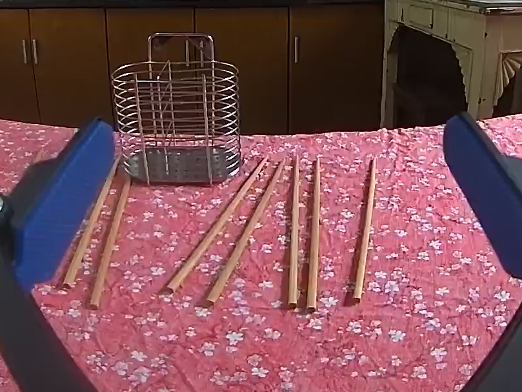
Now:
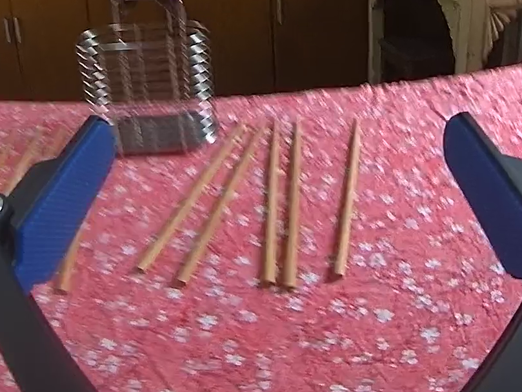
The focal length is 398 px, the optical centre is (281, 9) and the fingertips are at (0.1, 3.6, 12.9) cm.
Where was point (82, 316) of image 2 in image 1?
[113, 330]
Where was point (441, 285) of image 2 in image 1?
[450, 310]
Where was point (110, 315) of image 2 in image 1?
[140, 330]
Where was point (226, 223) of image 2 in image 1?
[250, 250]
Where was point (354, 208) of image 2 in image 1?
[370, 240]
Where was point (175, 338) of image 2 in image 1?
[204, 352]
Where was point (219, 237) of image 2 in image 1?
[245, 263]
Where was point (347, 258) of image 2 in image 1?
[363, 285]
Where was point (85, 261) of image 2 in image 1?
[115, 280]
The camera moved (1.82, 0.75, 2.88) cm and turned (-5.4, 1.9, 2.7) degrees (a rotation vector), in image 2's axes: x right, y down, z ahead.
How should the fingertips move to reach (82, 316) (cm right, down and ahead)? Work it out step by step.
Match in image 1: (113, 330)
Lens distortion: too large to triangulate
Depth ~ 18.1 cm
Right of the camera ~ -13.3 cm
Down from the camera ~ 20.5 cm
From the fingertips = (right, down, depth) - fingertips = (-13.3, 20.5, 18.1) - (0.1, 3.6, 12.9) = (-13.4, 16.9, 5.2) cm
Would closing now pinch that exact spot? no
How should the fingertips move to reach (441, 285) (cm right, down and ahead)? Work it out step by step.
Match in image 1: (450, 310)
Lens distortion: too large to triangulate
Depth ~ 21.1 cm
Right of the camera ~ 11.2 cm
Down from the camera ~ 19.2 cm
From the fingertips = (right, down, depth) - fingertips = (11.2, 19.2, 21.1) - (0.1, 3.6, 12.9) = (11.1, 15.6, 8.2) cm
Would closing now pinch that exact spot? no
